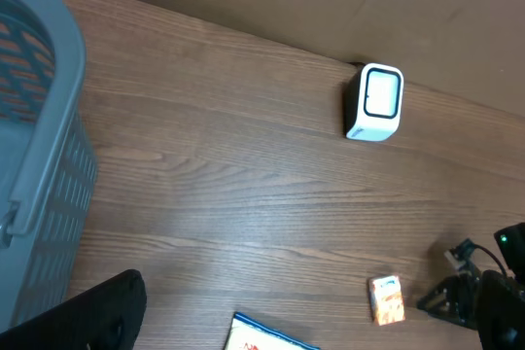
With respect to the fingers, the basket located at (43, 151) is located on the left.
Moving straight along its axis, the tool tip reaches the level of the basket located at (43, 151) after one hundred seventeen millimetres.
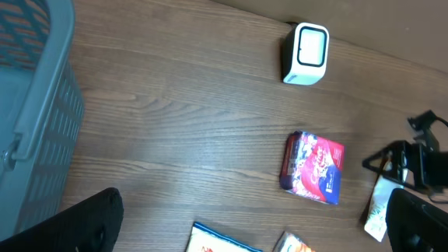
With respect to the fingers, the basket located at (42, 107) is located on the left.
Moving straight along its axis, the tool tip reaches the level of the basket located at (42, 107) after one hundred ten millimetres.
